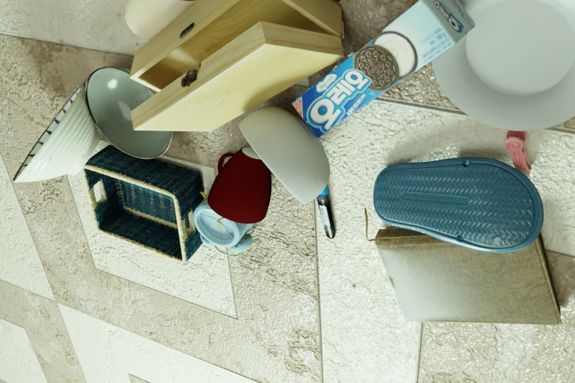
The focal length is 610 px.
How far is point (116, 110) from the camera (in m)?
0.858
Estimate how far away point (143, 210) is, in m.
0.949
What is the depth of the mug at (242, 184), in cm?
86.3
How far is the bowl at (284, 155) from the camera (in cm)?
76.2
